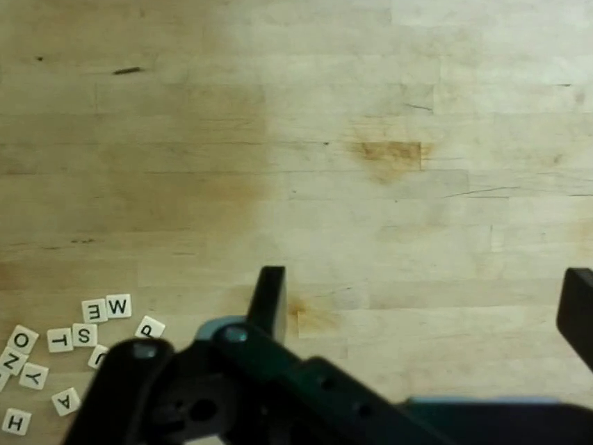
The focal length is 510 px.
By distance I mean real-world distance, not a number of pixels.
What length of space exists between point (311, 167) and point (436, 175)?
10.5 centimetres

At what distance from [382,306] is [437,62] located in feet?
0.677

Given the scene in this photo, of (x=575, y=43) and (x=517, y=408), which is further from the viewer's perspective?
(x=575, y=43)

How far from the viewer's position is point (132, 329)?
0.425m

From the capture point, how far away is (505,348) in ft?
1.404

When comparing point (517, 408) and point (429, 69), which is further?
point (429, 69)

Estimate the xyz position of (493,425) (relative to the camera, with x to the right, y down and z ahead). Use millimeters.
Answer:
(34, 36, 87)

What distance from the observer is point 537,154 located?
418 mm

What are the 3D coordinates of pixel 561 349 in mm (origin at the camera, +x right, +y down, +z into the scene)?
(229, 110, 428)

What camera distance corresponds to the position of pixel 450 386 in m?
0.430

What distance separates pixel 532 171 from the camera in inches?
16.48

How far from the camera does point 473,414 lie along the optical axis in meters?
0.090

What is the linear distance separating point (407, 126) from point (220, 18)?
0.566ft

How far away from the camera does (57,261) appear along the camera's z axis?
0.422 meters

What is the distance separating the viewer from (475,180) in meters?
0.419

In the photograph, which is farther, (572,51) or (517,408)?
(572,51)

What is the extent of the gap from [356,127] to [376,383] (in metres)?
0.216

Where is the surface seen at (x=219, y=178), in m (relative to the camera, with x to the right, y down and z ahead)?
(-0.062, -0.036, 0.418)

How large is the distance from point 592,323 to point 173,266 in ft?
1.113

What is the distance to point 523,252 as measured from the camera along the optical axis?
423mm

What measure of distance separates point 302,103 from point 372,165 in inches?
2.99
